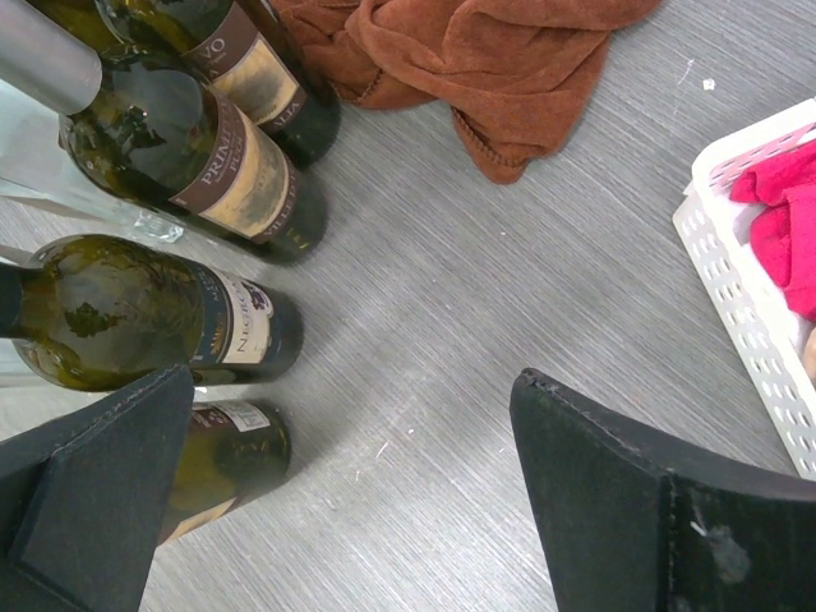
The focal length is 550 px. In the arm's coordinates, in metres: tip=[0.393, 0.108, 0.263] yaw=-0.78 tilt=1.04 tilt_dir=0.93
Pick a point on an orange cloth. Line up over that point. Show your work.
Orange cloth: at (493, 55)
Going straight down, the gripper lands at: (434, 390)
Error right in the image ≈ 0.049 m
Error up in the image ≈ 0.218 m
Image right, in the arm's axes = (cos(yaw), sin(yaw)) = (cos(-0.78), sin(-0.78)) = (0.711, -0.703)
Image up, in the arm's axes = (-sin(yaw), cos(yaw)) = (0.703, 0.711)
Move = error right × image right + error up × image up = 0.049 × (0.711, -0.703) + 0.218 × (0.703, 0.711) = (0.188, 0.121) m
Target = tip + move = (0.393, 0.108) + (0.188, 0.121) = (0.581, 0.229) m
Distance to move = √(0.188² + 0.121²) = 0.224 m
Lined up before the move (within 0.02 m)? 0.224 ≥ 0.02, so no
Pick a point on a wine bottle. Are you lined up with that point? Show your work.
Wine bottle: at (162, 142)
Going straight down, the gripper lands at: (434, 390)
Error right in the image ≈ -0.098 m
Error up in the image ≈ 0.107 m
Image right, in the arm's axes = (cos(yaw), sin(yaw)) = (cos(-0.78), sin(-0.78)) = (0.711, -0.703)
Image up, in the arm's axes = (-sin(yaw), cos(yaw)) = (0.703, 0.711)
Move = error right × image right + error up × image up = -0.098 × (0.711, -0.703) + 0.107 × (0.703, 0.711) = (0.006, 0.145) m
Target = tip + move = (0.393, 0.108) + (0.006, 0.145) = (0.399, 0.253) m
Distance to move = √(0.006² + 0.145²) = 0.145 m
Lined up (within 0.02 m)? 0.145 ≥ 0.02, so no
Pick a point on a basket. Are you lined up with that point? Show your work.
Basket: at (768, 330)
Going straight down, the gripper lands at: (434, 390)
Error right in the image ≈ 0.176 m
Error up in the image ≈ 0.027 m
Image right, in the arm's axes = (cos(yaw), sin(yaw)) = (cos(-0.78), sin(-0.78)) = (0.711, -0.703)
Image up, in the arm's axes = (-sin(yaw), cos(yaw)) = (0.703, 0.711)
Move = error right × image right + error up × image up = 0.176 × (0.711, -0.703) + 0.027 × (0.703, 0.711) = (0.144, -0.105) m
Target = tip + move = (0.393, 0.108) + (0.144, -0.105) = (0.537, 0.003) m
Distance to move = √(0.144² + (-0.105)²) = 0.178 m
Lined up (within 0.02 m)? 0.178 ≥ 0.02, so no
